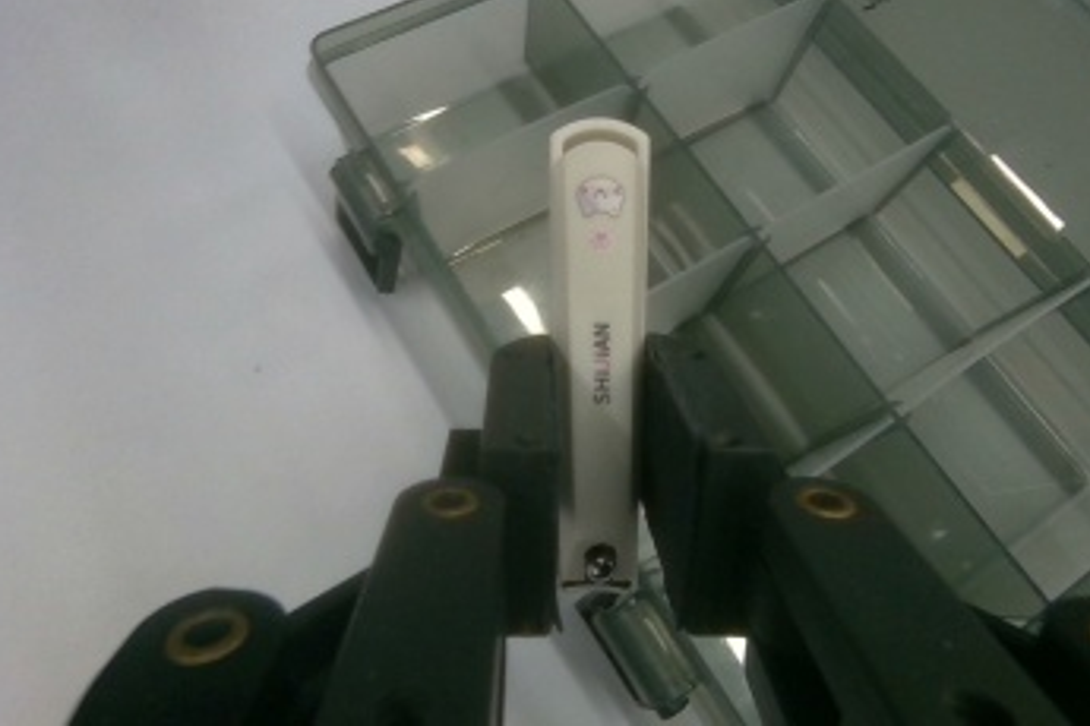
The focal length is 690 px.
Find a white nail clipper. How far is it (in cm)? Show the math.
Location: (601, 146)
Opposite edges: (600, 121), (600, 582)
Size in pixels = 582 − 121 = 461 px
Physical size ≈ 6.2 cm
Depth = focal length × physical size ÷ size in pixels = 690 × 6.2 ÷ 461 = 9.3 cm
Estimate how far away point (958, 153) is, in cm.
17.0
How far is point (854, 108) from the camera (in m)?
0.196
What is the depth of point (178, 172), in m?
0.194
